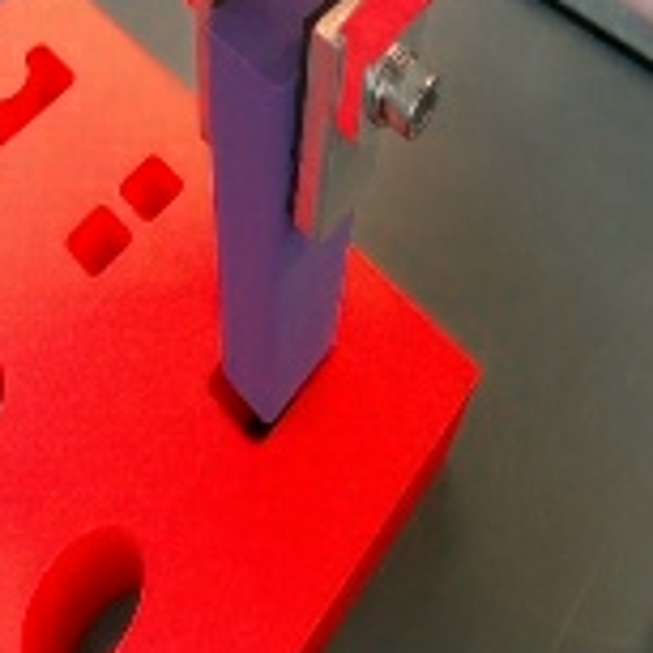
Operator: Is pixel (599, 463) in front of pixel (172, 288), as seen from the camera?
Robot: no
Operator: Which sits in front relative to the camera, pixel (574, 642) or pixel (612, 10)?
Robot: pixel (574, 642)
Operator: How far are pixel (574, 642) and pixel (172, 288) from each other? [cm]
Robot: about 15.9 cm
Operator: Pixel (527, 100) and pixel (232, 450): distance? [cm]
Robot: about 21.6 cm
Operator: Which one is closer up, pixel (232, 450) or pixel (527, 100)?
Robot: pixel (232, 450)
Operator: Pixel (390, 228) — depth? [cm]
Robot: about 29.9 cm
